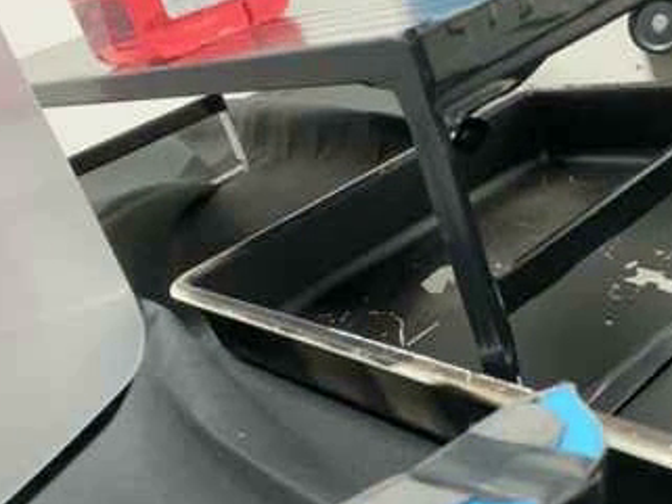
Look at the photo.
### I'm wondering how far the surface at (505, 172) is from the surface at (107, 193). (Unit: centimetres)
36.6 centimetres.

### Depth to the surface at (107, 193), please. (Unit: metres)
0.801 metres.

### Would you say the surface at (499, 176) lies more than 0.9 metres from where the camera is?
No.

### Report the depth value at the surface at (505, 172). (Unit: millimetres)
580 millimetres.

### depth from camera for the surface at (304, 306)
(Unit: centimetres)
49.8 centimetres.

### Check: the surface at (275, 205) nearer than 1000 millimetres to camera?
Yes.

